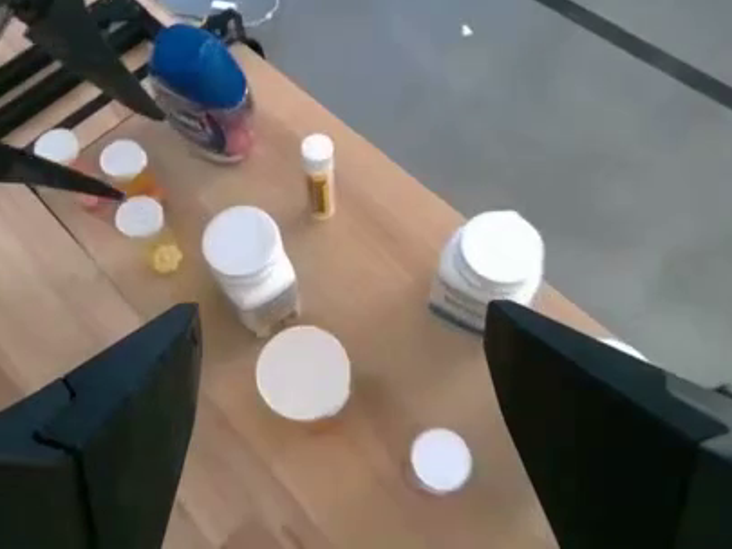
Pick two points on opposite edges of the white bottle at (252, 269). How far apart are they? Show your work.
Physical span ≈ 3.6 cm
Opposite edges: (220, 286), (285, 253)
Span in the image = √((285 − 220)² + (286 − 253)²) = 73 px
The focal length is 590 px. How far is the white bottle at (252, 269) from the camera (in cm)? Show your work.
Distance from the camera = focal length × physical span ÷ span in the image = 590 × 3.6 ÷ 73 = 29.1 cm
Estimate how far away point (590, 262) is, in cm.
140.1
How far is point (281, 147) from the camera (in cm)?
41.8
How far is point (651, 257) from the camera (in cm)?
139.8
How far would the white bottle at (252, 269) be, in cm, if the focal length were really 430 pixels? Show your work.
Distance from the camera = focal length × physical span ÷ span in the image = 430 × 3.6 ÷ 73 = 21.2 cm
